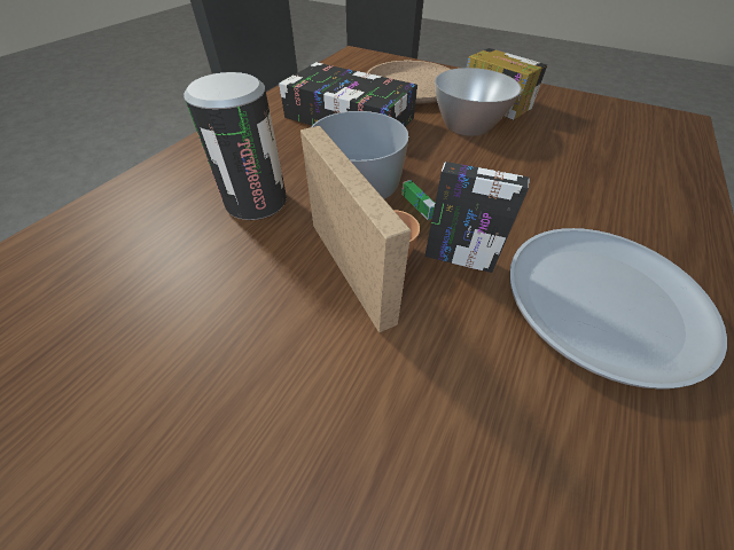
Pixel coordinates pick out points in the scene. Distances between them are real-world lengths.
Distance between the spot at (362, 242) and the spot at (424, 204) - 148mm
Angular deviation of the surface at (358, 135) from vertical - 6°
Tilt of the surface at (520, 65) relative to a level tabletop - 1°
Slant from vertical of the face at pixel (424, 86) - 90°
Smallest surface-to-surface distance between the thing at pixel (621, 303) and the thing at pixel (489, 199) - 12mm
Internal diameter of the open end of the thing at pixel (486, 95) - 110mm
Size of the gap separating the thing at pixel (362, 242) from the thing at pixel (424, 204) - 92mm
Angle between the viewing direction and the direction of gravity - 41°
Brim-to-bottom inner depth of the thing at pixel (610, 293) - 12mm
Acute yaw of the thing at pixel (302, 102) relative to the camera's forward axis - 63°
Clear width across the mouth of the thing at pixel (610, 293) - 154mm
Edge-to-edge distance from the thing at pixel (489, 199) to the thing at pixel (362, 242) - 62mm
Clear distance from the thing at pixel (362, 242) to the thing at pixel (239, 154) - 43mm
